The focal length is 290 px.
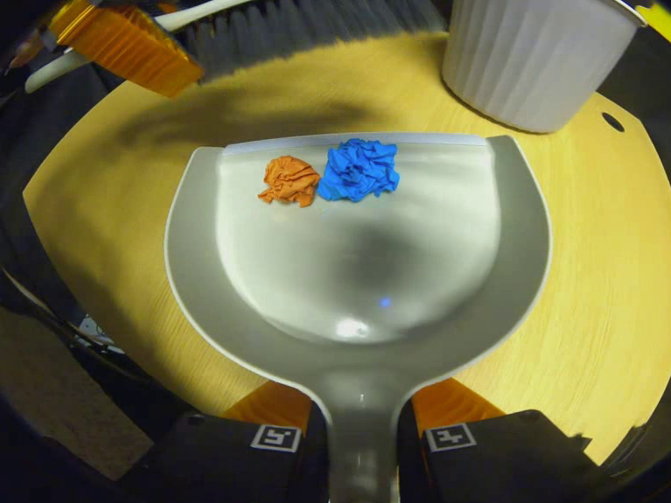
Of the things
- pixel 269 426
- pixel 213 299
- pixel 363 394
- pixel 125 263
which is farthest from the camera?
pixel 125 263

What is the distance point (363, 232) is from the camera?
16.6cm

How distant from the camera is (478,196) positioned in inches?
6.17

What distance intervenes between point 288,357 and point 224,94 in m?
0.34

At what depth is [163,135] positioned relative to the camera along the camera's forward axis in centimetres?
26.3

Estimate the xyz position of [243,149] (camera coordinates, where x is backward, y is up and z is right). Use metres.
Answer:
(-0.181, 0.082, -0.068)

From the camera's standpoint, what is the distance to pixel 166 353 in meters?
0.18

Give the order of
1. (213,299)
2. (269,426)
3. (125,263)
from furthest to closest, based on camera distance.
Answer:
(125,263)
(213,299)
(269,426)

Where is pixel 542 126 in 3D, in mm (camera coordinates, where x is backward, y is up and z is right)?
(-188, 135, 197)

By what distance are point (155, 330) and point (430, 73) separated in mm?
422

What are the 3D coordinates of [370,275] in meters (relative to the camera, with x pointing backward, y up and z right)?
(-0.159, -0.015, 0.020)

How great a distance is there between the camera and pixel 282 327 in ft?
0.50

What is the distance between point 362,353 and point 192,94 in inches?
15.77

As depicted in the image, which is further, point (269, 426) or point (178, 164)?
point (178, 164)

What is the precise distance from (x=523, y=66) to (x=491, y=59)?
0.094 ft

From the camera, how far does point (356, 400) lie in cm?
9.5

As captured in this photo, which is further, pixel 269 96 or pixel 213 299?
pixel 269 96

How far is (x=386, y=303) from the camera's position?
152mm

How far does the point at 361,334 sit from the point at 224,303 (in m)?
0.08

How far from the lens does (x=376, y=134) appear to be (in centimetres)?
16.5

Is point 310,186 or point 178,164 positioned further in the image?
point 178,164

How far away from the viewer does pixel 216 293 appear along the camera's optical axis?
5.79 inches

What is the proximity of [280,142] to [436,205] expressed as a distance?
0.376 feet
